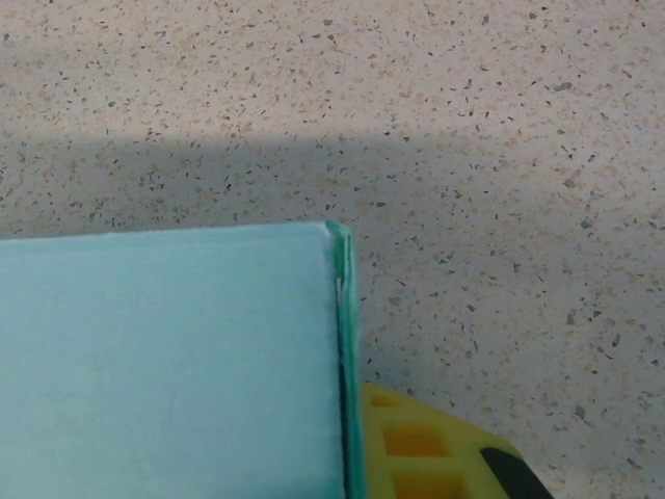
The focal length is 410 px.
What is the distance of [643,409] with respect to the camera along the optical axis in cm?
13.4

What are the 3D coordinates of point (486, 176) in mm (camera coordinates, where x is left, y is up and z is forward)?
(-61, 31, 162)

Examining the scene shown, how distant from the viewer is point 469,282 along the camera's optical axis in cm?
15.2

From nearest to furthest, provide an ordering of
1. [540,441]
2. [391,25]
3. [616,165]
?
[540,441] < [616,165] < [391,25]

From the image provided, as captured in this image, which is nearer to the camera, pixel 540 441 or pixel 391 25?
pixel 540 441

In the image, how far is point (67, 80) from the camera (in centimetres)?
20.0

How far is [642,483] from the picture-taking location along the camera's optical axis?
0.13 m

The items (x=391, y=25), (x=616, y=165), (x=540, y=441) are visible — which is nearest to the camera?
(x=540, y=441)

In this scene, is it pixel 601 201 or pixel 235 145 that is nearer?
pixel 601 201

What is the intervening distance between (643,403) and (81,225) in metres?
0.23

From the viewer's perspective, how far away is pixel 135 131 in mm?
187

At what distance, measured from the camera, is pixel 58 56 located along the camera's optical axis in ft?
0.67

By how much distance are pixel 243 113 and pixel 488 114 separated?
4.19 inches

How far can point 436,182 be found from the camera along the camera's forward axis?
16.4cm

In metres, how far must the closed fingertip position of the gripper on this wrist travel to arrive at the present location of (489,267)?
0.09

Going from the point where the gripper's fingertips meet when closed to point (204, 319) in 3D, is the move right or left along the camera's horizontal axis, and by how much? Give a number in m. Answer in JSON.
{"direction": "left", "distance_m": 0.018}

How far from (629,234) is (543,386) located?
0.216 ft

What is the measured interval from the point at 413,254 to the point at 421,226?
12mm

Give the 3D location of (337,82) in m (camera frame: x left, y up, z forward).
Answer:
(-0.001, 0.077, 0.182)

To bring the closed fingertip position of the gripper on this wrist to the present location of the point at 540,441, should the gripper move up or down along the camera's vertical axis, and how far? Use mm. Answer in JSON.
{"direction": "down", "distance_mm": 28}

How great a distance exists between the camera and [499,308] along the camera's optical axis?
0.15 meters

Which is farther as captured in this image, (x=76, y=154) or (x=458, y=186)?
(x=76, y=154)

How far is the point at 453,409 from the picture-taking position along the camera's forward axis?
141 mm

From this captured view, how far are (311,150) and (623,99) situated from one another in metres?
0.13

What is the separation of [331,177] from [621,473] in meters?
0.14

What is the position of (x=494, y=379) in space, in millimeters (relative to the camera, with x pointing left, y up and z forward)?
(-56, -44, 142)

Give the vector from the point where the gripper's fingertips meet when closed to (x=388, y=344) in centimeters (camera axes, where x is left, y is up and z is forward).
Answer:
(-1.8, 0.1, 5.6)
